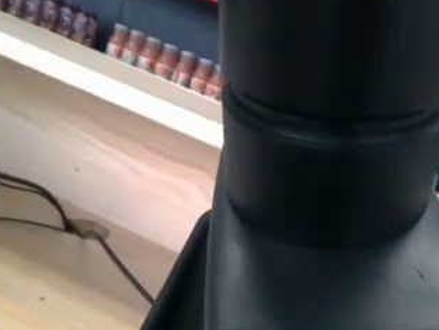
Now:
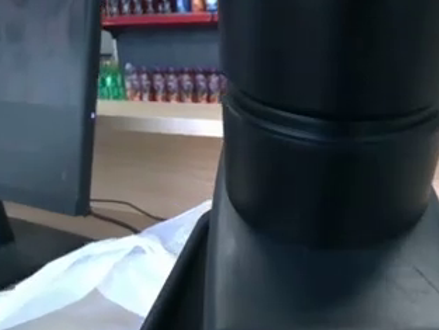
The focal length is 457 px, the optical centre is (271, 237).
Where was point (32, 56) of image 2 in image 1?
out of view
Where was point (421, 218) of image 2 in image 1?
on the gripper
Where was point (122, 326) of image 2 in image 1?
out of view
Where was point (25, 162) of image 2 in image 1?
out of view
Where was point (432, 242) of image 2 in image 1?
on the gripper
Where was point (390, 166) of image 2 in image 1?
on the gripper
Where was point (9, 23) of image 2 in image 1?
out of view
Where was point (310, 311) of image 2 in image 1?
on the gripper
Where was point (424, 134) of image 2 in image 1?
on the gripper
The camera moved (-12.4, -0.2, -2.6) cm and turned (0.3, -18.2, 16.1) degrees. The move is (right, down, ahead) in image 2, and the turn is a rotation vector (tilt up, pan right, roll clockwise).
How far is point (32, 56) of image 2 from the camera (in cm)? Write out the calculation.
Match in image 1: out of view, so can't triangulate
Depth by eye ≈ 45.1 cm
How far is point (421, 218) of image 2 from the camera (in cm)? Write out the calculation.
Match in image 1: it moves with the camera, so can't triangulate
Depth by eye ≈ 7.7 cm
